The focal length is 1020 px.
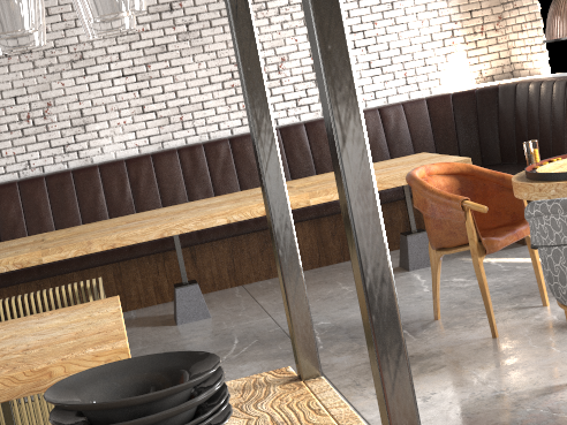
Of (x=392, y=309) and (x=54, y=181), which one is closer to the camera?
(x=392, y=309)

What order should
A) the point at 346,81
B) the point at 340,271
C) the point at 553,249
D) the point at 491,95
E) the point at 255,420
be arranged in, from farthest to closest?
the point at 491,95 → the point at 340,271 → the point at 553,249 → the point at 255,420 → the point at 346,81

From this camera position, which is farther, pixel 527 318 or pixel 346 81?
pixel 527 318

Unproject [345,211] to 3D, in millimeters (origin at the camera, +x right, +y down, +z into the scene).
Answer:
(72, -2, 1194)

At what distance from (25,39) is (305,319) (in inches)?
26.3

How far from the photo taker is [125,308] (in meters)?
7.93

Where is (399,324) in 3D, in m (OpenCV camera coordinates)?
(0.13, 0.13, 1.20)

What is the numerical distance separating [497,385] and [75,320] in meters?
1.93

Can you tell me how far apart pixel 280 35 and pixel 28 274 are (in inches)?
120

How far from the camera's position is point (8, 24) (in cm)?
122

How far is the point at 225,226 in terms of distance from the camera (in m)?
8.00

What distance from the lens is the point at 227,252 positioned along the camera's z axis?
8044mm

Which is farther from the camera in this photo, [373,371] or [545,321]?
[545,321]

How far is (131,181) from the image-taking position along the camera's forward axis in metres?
8.33

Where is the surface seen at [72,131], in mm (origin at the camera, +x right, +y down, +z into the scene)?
(-1809, -690, 8693)

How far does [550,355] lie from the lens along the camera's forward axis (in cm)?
497

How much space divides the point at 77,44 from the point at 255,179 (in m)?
1.91

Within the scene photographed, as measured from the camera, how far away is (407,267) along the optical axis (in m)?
7.46

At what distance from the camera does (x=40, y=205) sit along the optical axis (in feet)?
26.9

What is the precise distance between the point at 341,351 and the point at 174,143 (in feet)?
12.0

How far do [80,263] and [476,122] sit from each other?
137 inches

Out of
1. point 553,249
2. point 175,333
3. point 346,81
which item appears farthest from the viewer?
point 175,333

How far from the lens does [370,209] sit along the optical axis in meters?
1.18
